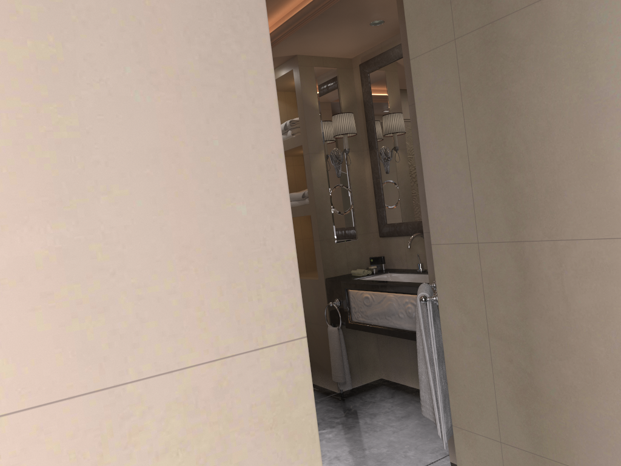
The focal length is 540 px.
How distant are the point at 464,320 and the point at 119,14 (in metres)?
1.50

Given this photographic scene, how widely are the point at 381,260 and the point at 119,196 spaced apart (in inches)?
140

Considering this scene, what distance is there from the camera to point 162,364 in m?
0.55

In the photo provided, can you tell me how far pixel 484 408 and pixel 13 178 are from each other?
162cm

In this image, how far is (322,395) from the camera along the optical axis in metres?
3.95

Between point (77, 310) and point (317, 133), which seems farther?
point (317, 133)

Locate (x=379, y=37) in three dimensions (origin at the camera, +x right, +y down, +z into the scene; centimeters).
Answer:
(48, -136, 374)

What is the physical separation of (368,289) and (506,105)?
6.72 ft

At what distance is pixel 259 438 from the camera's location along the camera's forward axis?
60cm

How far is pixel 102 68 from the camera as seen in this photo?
1.73 ft

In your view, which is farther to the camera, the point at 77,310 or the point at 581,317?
the point at 581,317

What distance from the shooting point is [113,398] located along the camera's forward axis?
52cm

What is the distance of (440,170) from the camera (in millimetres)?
1774

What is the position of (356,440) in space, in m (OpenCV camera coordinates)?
(0.26, 1.20, 3.11)

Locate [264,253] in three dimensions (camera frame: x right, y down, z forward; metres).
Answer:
(-0.05, 0.02, 0.61)

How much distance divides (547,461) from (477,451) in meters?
0.27

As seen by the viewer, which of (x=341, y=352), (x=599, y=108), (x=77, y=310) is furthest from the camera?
(x=341, y=352)

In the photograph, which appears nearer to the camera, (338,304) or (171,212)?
(171,212)

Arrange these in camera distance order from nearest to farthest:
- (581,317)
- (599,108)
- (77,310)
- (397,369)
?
(77,310) < (599,108) < (581,317) < (397,369)

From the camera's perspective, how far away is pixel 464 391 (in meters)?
1.80

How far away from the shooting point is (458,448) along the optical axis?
1854mm

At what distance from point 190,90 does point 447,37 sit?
132cm

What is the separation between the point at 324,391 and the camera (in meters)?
4.04
